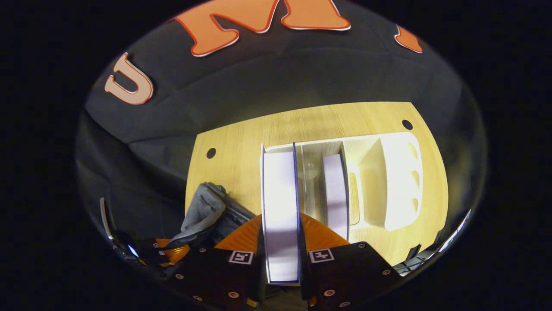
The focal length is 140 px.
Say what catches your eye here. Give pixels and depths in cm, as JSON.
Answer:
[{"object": "bookshelf", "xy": [388, 181], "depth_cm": 19.7}, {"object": "blue-covered book", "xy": [280, 207], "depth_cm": 12.8}]

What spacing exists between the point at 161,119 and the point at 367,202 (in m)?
0.841

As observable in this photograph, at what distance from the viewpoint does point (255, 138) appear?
53.9cm

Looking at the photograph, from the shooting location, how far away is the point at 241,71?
29.9 cm

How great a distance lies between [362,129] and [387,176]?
0.944 feet

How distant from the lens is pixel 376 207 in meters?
0.236

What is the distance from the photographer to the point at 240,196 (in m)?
0.455

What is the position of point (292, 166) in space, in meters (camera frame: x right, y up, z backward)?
(0.016, -0.009, -0.142)

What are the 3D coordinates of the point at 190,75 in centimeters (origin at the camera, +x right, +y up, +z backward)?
(-24.7, 27.0, -26.5)

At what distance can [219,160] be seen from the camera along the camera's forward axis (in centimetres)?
55.3

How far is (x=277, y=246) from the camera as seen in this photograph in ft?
0.365

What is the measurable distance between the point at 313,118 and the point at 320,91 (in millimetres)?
124

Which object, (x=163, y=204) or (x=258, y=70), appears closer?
(x=258, y=70)

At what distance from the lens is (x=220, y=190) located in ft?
1.588

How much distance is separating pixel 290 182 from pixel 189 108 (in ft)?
1.686

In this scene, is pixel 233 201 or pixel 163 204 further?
pixel 163 204

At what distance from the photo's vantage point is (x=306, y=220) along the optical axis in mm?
125

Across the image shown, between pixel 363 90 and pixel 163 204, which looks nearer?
pixel 363 90
